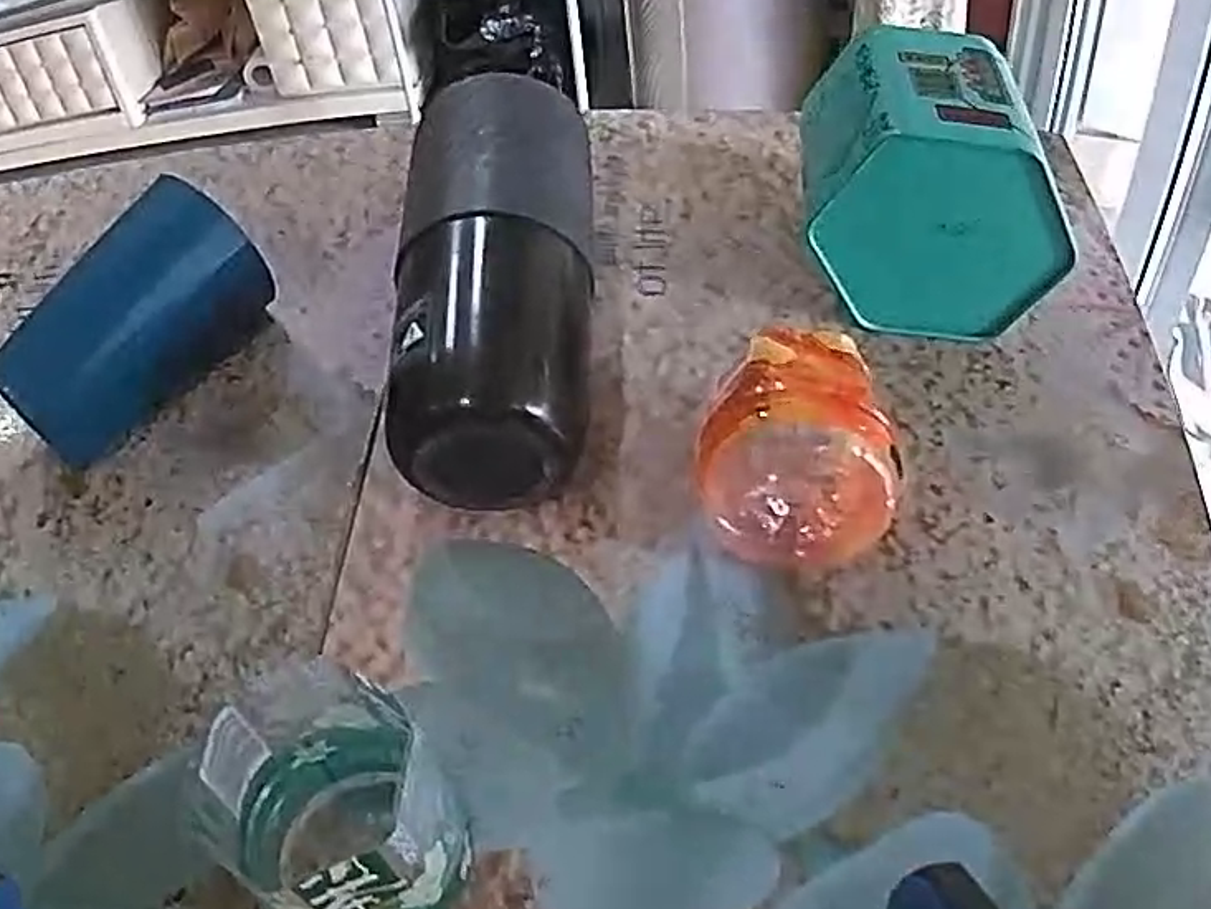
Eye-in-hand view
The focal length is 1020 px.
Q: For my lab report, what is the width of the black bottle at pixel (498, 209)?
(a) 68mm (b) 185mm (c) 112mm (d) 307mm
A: (a) 68mm
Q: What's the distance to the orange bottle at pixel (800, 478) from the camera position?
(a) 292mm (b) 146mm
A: (a) 292mm
